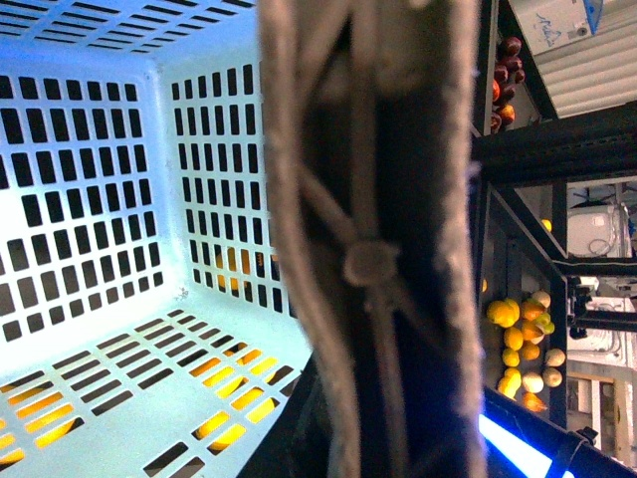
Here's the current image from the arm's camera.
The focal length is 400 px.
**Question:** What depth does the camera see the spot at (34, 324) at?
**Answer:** 27.0 centimetres.

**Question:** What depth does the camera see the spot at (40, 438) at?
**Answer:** 21.9 centimetres.

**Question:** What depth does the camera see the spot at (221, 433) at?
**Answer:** 22.6 centimetres.

